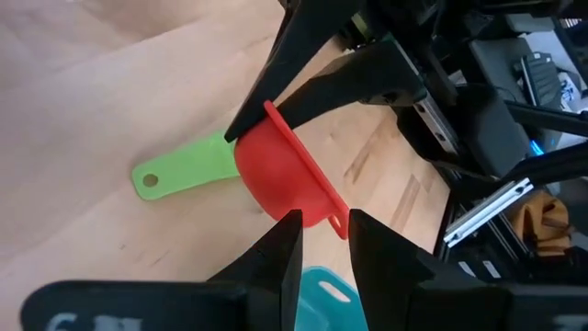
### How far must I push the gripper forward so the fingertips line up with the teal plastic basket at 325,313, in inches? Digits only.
4.6

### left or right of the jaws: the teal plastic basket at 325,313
right

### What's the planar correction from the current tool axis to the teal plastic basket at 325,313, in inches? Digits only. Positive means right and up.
0.6, -6.5

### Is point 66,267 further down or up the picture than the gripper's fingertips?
down

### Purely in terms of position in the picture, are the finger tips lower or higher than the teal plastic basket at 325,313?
higher

